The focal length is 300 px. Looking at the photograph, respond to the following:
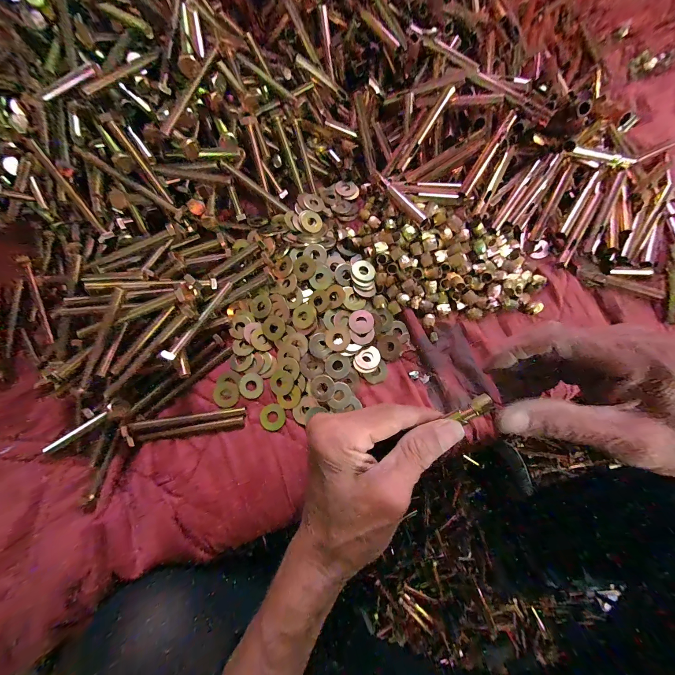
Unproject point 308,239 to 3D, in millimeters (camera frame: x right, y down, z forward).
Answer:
(-31, -104, 317)

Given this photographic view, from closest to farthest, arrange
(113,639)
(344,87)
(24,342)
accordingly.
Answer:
(113,639) < (24,342) < (344,87)

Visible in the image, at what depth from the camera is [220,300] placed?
11.50 inches

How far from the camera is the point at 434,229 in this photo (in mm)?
306

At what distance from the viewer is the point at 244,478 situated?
273 mm

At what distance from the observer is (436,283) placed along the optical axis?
1.002ft

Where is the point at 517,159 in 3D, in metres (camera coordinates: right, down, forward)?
(0.187, -0.185, 0.309)

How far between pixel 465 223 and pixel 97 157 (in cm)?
36.5

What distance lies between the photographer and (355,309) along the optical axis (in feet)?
0.979

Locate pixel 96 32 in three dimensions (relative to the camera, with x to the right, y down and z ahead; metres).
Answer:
(-0.226, -0.286, 0.278)

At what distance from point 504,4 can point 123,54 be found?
0.429 metres

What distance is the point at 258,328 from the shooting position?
0.304 m

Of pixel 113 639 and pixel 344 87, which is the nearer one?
pixel 113 639

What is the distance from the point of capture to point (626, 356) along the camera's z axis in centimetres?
15.7

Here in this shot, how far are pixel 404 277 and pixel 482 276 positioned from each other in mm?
79

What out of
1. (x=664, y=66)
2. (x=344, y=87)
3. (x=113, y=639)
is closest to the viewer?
(x=113, y=639)

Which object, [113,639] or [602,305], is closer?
[113,639]

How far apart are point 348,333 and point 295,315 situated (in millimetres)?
57

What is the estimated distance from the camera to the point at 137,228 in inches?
12.56

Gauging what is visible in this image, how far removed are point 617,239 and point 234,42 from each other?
0.446 meters

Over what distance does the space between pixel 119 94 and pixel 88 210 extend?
112mm

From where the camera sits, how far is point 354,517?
0.165 metres

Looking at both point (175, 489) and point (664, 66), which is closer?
point (175, 489)
